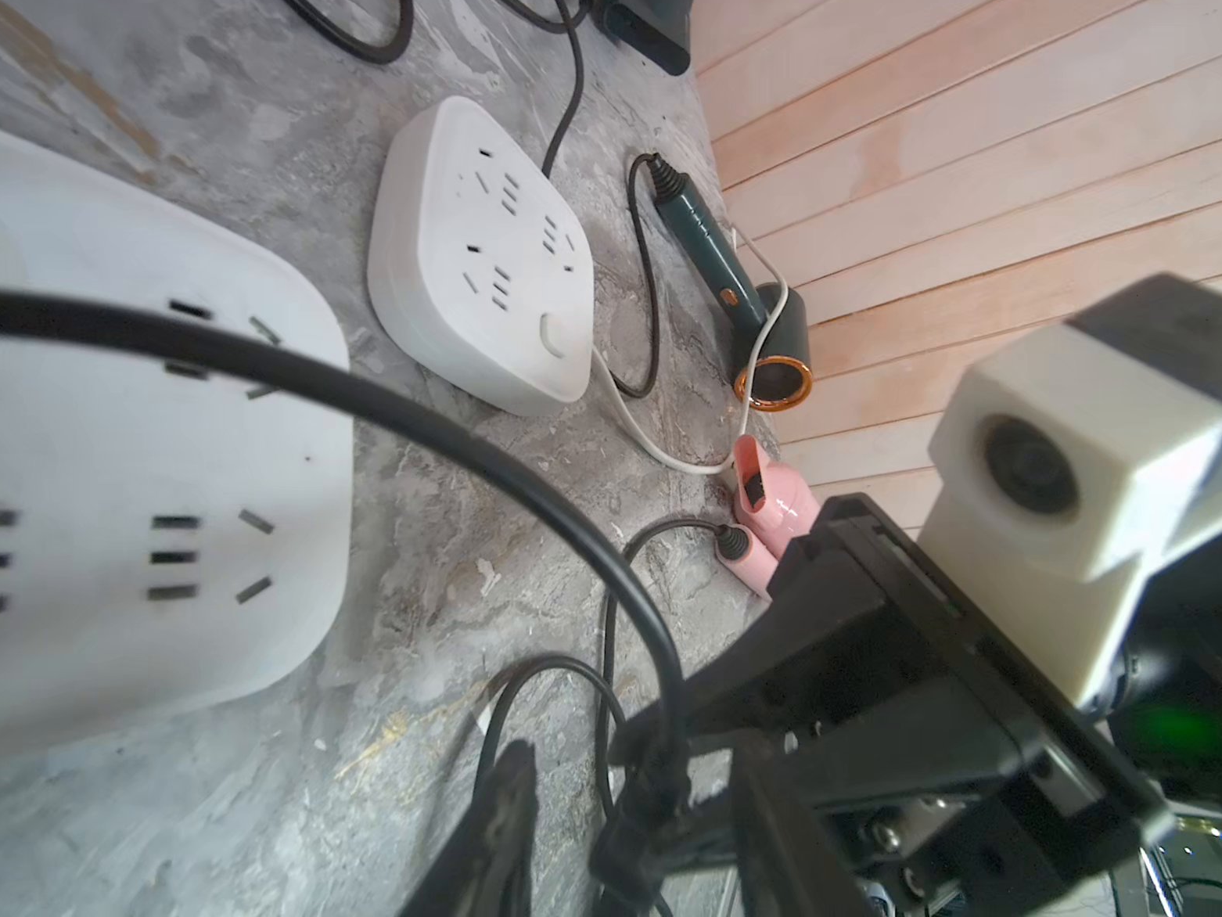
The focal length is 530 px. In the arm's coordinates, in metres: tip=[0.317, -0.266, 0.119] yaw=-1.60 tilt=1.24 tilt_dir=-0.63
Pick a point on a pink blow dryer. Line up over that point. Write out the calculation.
Pink blow dryer: at (776, 508)
Spot straight below the gripper: (316, 742)
Gap right in the image ≈ 0.311 m
Gap up in the image ≈ 0.148 m
Image right, in the arm's axes = (cos(yaw), sin(yaw)) = (cos(-1.60), sin(-1.60)) = (-0.029, -1.000)
Image up, in the arm's axes = (-sin(yaw), cos(yaw)) = (1.000, -0.029)
Move = gap right * image right + gap up * image up = 0.311 * (-0.029, -1.000) + 0.148 * (1.000, -0.029) = (0.139, -0.315) m
New position = tip + move = (0.317, -0.266) + (0.139, -0.315) = (0.456, -0.581) m
Distance to move = sqrt(0.139^2 + (-0.315)^2) = 0.344 m
Lined up before moving (within 0.02 m)? 0.344 >= 0.02, so no
